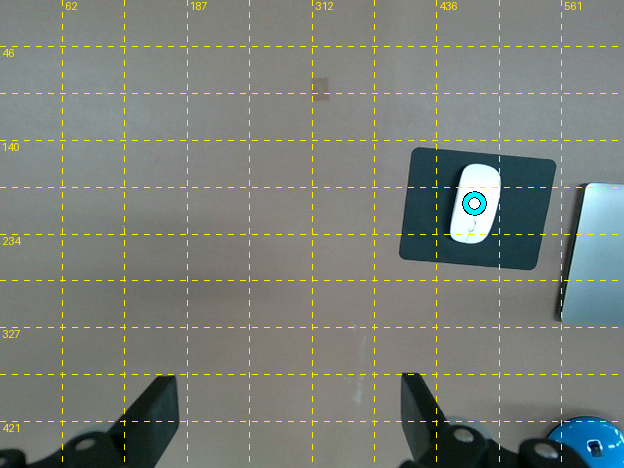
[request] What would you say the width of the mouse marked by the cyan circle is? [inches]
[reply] 2.4
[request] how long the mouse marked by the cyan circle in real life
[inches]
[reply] 4.4
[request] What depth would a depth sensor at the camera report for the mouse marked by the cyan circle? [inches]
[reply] 20.5
